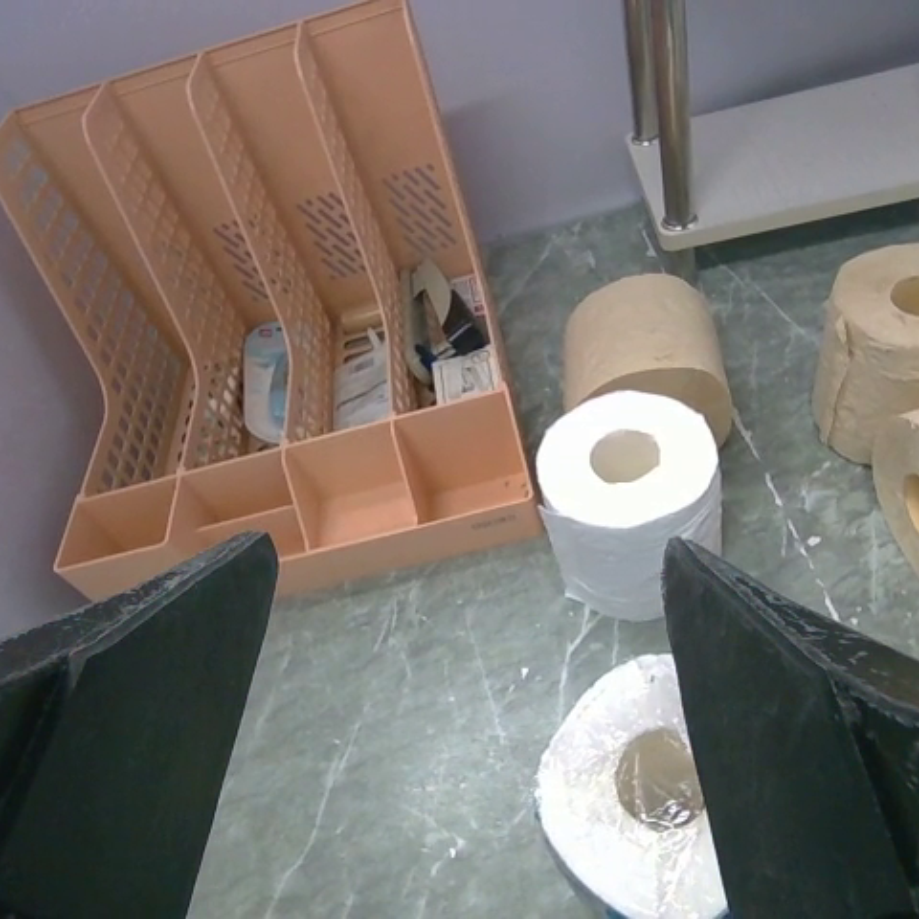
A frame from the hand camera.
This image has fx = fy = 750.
Stitching this image onto the right end of a panorama, would the plain white roll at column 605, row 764 sit nearer the stitch line than the far edge?
no
If the picture stays fixed, which way must the frame move to put the plain white roll in the centre, left or right?
right
